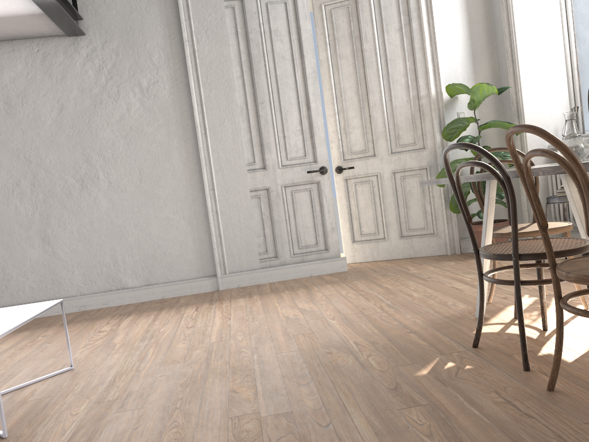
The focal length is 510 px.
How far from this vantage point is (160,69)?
183 inches

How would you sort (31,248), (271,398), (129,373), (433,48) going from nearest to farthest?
1. (271,398)
2. (129,373)
3. (31,248)
4. (433,48)

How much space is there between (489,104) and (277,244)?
251cm

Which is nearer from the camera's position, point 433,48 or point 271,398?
point 271,398

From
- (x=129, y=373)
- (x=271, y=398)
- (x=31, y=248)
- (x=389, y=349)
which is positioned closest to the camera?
(x=271, y=398)

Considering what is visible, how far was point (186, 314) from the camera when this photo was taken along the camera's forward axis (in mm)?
3887

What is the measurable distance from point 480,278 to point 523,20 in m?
3.44

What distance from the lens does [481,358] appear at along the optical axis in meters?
2.18

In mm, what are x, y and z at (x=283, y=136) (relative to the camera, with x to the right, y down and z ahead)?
(-101, -849, 4851)

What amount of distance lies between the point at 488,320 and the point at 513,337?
1.06 ft

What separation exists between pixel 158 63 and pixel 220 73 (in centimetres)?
56

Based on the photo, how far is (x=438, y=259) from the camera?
4.86 m

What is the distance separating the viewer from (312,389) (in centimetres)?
208

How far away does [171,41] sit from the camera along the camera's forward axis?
4650 mm

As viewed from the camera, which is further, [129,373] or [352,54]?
[352,54]

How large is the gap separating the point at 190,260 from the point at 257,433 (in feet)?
10.3

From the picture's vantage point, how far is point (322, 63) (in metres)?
5.24

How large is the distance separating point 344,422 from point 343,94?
4.03 meters

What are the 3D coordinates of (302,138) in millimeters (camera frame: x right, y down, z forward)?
(80, -826, 4879)

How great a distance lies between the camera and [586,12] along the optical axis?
4.44 m

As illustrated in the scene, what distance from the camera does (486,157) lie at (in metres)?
1.94

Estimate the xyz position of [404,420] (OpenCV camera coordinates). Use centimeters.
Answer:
(37, 65, 171)

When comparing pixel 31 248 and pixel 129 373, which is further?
pixel 31 248
